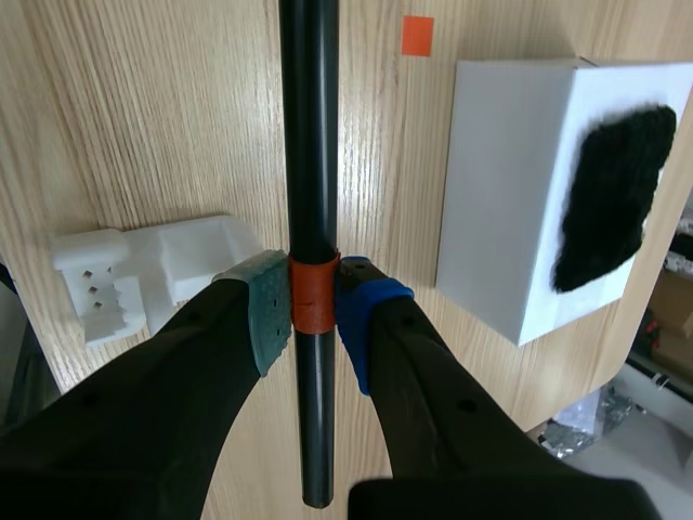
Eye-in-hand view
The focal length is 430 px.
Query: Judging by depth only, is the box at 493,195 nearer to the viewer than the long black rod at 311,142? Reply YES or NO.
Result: NO.
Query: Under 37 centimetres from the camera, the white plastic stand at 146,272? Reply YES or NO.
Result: YES.
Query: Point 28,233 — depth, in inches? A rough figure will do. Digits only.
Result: 7
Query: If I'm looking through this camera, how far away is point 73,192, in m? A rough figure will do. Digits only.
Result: 0.18
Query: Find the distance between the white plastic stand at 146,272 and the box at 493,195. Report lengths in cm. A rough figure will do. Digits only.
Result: 18
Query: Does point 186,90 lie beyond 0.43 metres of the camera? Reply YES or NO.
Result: NO.
